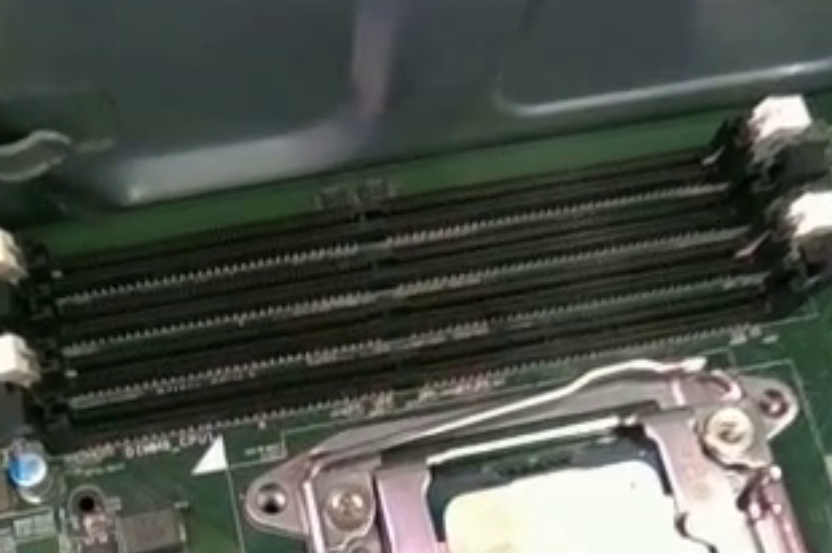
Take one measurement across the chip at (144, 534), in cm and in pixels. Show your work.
Physical size ≈ 1.1 cm
Opposite edges: (119, 540), (185, 527)
Size in pixels = √((185 - 119)² + (540 - 527)²) = 67 px
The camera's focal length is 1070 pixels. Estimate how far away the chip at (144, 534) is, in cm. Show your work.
Depth = focal length · physical size / size in pixels = 1070 · 1.1 / 67 = 17.6 cm
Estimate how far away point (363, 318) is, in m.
0.198
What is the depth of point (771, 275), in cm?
19.6
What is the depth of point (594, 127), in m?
0.212
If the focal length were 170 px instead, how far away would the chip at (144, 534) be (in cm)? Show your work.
Depth = focal length · physical size / size in pixels = 170 · 1.1 / 67 = 2.8 cm
